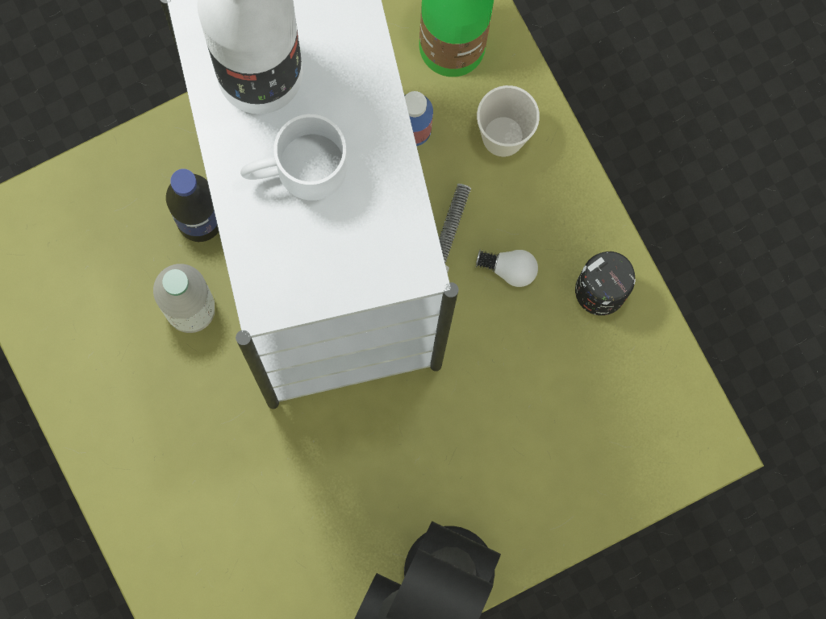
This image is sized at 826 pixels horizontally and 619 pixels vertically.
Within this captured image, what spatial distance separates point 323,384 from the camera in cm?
269.1

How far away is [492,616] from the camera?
3336mm

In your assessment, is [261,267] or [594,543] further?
[594,543]

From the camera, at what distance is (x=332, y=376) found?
2.692 metres

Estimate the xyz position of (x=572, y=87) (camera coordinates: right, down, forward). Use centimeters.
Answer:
(26.2, -36.6, 347.1)

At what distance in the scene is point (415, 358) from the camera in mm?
2698

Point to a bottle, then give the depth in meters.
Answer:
[184,298], 2.548 meters

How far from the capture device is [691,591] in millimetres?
3346

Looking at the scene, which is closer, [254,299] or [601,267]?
[254,299]

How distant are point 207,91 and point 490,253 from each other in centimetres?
65.0

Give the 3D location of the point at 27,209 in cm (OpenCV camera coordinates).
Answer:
(-50.0, -12.9, 273.5)

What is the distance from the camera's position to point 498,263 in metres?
2.696

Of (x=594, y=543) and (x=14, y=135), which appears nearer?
(x=594, y=543)

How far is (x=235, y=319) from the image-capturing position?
2717mm

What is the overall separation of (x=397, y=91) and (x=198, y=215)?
0.509m

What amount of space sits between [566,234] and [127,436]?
622 millimetres

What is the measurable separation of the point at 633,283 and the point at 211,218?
20.94 inches

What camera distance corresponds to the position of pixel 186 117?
275.8 cm
